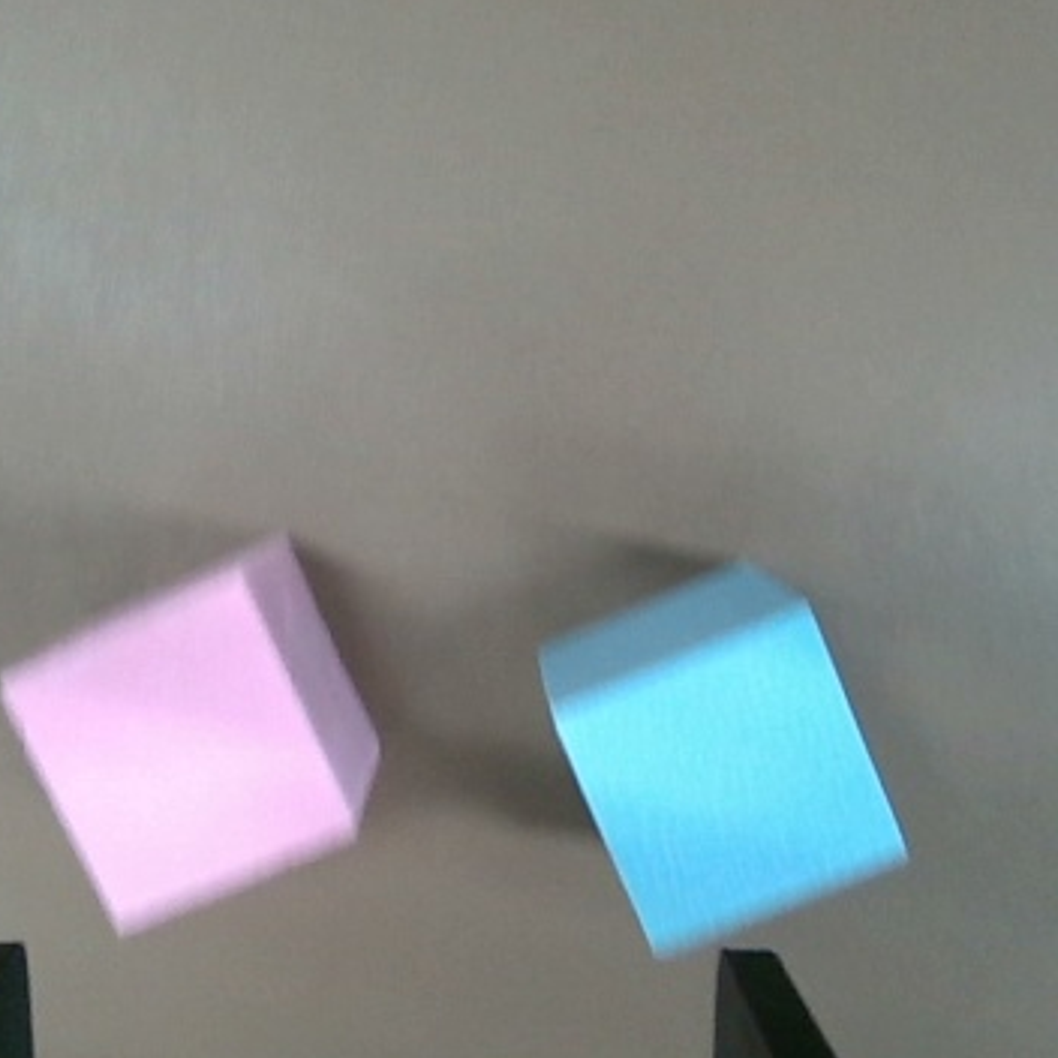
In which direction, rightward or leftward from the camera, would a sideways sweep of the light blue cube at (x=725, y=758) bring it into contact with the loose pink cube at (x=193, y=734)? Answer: leftward
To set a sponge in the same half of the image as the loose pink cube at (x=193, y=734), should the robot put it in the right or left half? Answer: left
